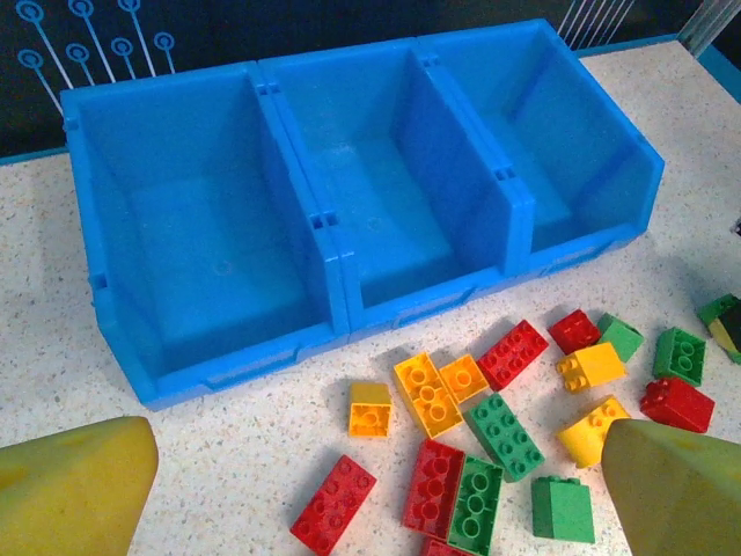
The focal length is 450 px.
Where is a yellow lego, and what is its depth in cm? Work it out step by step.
Position in the image: (431, 404)
Endpoints: (406, 361), (446, 430)
Apparent size = sqrt((446 - 406)^2 + (430 - 361)^2) = 80 px
Actual size ≈ 6.3 cm
Distance = focal length * actual size / apparent size = 450 * 6.3 / 80 = 35.4 cm
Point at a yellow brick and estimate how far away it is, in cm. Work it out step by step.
Position in the image: (595, 365)
Endpoints: (563, 376), (618, 357)
Apparent size = sqrt((618 - 563)^2 + (376 - 357)^2) = 58 px
Actual size ≈ 4.8 cm
Distance = focal length * actual size / apparent size = 450 * 4.8 / 58 = 37.2 cm
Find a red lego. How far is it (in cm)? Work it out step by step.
Position in the image: (349, 483)
Endpoints: (315, 493), (351, 518)
Apparent size = sqrt((351 - 315)^2 + (518 - 493)^2) = 44 px
Actual size ≈ 3.1 cm
Distance = focal length * actual size / apparent size = 450 * 3.1 / 44 = 31.7 cm
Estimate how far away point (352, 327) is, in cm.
34.0
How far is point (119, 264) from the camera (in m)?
0.31
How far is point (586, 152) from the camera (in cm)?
45.6
